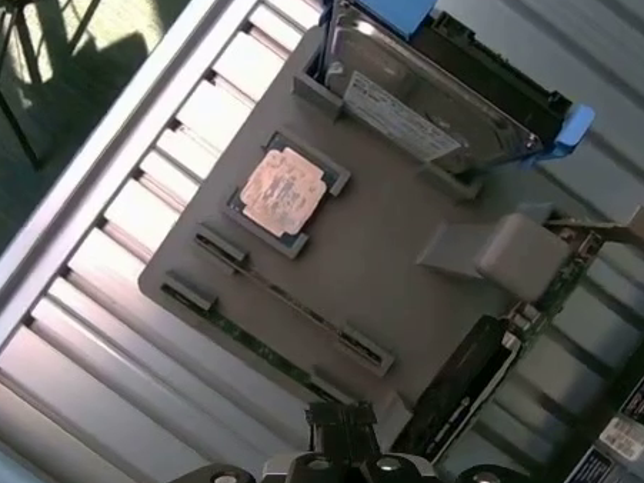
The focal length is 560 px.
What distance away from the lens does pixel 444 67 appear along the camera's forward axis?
0.704ft

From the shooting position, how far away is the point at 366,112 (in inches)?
12.51

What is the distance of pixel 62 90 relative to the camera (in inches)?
45.89

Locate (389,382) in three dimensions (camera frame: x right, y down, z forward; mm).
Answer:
(42, 90, 361)

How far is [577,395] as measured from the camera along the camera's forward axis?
377mm

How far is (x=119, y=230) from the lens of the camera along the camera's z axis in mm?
367

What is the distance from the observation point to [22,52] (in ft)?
3.820

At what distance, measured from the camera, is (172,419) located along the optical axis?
0.367 m

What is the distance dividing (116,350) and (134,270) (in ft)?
0.177

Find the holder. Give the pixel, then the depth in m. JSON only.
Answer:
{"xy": [384, 243], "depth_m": 0.361}

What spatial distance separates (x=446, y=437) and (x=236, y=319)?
5.73 inches

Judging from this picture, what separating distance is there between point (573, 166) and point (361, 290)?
0.536 ft

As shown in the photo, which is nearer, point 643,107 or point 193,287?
point 193,287

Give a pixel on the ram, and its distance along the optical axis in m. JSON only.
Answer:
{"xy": [292, 299], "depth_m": 0.357}

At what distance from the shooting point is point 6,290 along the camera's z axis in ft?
1.185

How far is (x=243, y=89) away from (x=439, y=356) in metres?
0.214

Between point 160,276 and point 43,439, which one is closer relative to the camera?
point 160,276

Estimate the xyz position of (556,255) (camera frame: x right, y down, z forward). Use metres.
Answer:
(0.094, 0.005, 0.228)
